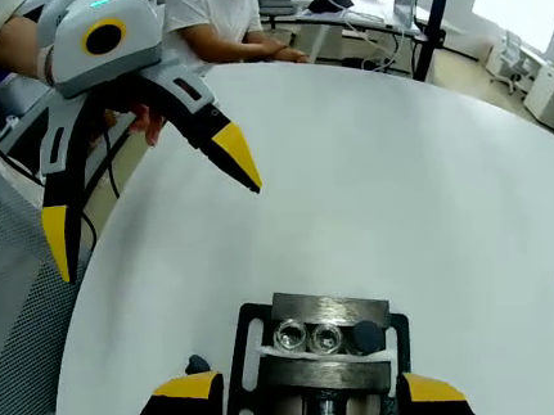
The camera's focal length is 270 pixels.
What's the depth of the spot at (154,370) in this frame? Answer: about 178 millimetres
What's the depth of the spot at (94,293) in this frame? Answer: about 223 millimetres
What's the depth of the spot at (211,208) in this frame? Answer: about 280 millimetres
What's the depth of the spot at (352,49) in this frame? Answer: about 2544 millimetres
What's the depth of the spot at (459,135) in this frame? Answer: about 367 millimetres
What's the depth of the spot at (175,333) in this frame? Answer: about 199 millimetres
